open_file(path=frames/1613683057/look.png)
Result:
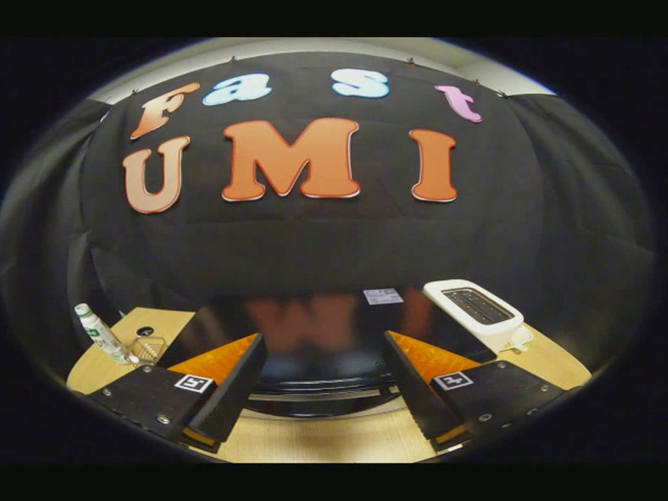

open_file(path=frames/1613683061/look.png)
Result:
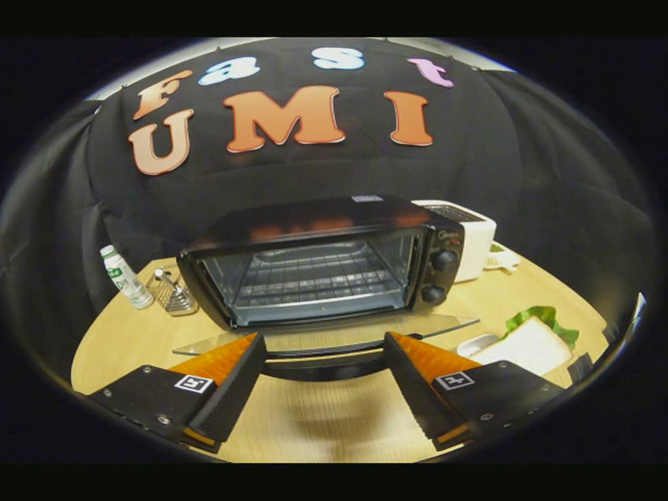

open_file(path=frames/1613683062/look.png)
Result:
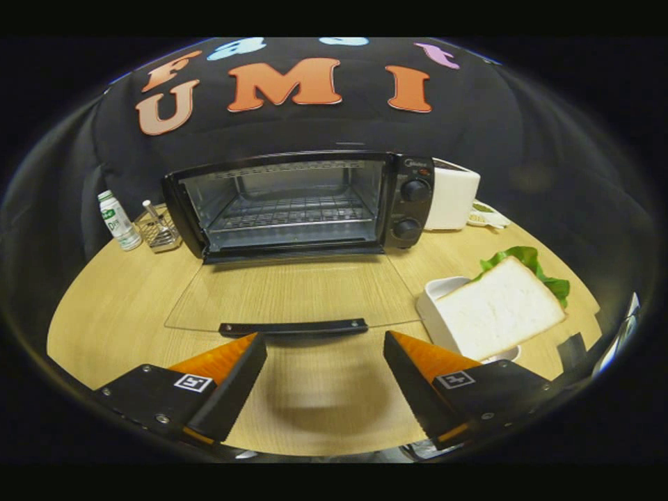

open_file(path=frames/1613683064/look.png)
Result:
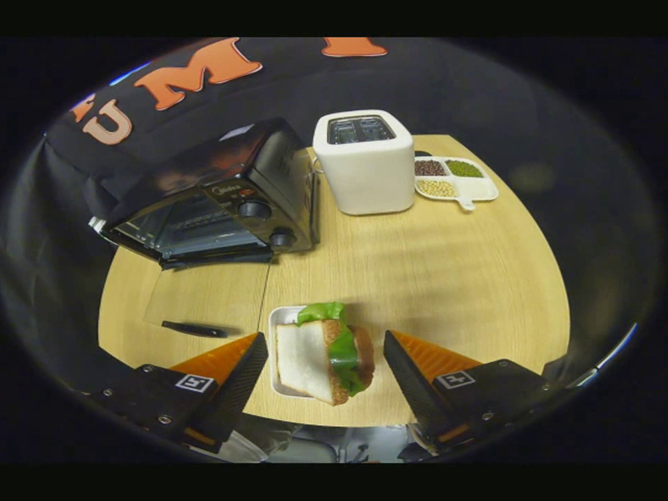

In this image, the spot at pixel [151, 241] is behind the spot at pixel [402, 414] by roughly 16 centimetres.
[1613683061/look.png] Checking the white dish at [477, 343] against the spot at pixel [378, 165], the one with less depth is the white dish at [477, 343].
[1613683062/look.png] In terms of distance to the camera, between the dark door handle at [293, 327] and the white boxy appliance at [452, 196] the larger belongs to the white boxy appliance.
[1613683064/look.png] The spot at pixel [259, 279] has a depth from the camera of 35 centimetres.
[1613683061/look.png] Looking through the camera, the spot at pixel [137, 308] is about 42 centimetres away.
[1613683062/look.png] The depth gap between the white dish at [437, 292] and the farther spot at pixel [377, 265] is 10 centimetres.
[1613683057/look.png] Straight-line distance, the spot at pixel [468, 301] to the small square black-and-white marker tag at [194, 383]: 43 centimetres.
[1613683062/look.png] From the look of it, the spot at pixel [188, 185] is 26 centimetres from the camera.
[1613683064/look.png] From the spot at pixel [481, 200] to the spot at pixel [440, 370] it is 36 centimetres.
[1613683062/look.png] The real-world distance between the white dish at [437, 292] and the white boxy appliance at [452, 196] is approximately 23 centimetres.
